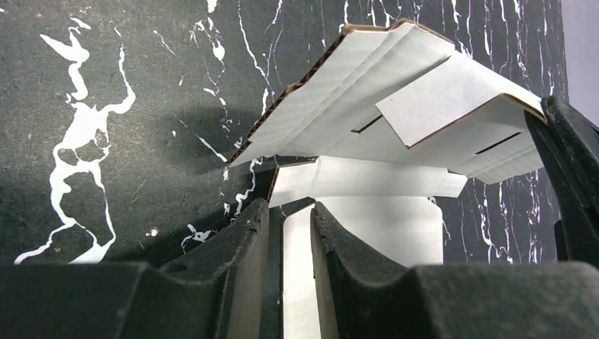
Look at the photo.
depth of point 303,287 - 6.7 in.
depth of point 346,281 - 2.6 in.
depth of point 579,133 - 5.5 in.
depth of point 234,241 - 3.8 in.
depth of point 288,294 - 6.4 in.
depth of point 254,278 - 4.1 in.
